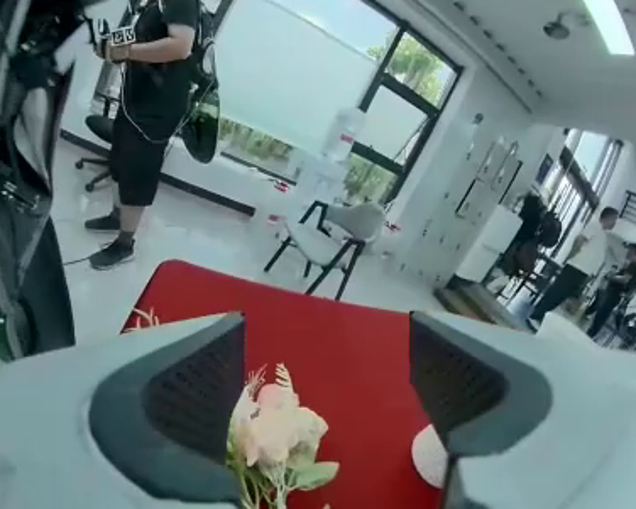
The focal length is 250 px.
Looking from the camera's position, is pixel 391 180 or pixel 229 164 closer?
pixel 229 164

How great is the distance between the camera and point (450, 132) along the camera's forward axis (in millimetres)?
2334

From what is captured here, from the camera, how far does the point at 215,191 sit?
7.559 ft

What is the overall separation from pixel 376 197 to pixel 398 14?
216.2cm

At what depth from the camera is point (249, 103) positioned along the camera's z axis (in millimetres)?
2233

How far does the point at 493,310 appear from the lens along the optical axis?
270.8cm

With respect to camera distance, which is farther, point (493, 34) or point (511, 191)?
point (511, 191)

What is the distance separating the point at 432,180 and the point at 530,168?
1.966 meters

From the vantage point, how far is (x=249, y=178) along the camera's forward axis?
7.502ft

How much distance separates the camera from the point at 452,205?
2.433 metres

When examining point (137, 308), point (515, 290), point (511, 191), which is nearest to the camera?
point (137, 308)

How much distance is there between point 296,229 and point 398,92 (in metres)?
2.039

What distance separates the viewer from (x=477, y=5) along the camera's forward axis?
139.7 centimetres

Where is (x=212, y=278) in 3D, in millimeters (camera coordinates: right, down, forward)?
(-180, 45, 433)

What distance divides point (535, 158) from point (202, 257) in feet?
14.219

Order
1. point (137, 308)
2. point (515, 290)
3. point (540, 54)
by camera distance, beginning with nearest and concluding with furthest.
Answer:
point (137, 308)
point (540, 54)
point (515, 290)

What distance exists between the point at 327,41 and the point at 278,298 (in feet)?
8.751

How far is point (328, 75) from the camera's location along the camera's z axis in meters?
2.187

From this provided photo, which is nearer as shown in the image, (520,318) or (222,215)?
(222,215)

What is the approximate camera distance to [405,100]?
245.1cm

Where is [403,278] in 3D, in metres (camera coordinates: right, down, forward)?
(0.939, 0.286, 2.808)

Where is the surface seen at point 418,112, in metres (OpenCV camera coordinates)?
(1.203, -1.640, 2.564)

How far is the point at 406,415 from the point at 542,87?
379.0 cm
